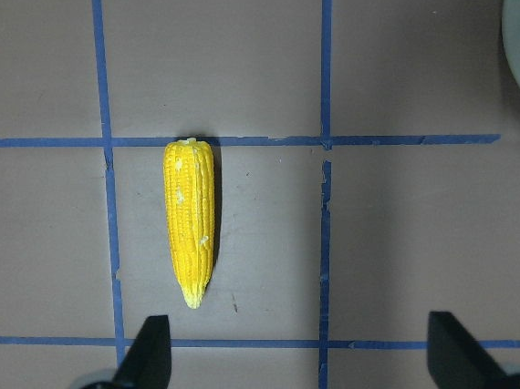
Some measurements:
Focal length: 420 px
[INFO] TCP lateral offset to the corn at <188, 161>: 9 cm left
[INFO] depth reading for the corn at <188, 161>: 42 cm
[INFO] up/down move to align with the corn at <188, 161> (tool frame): 4 cm up
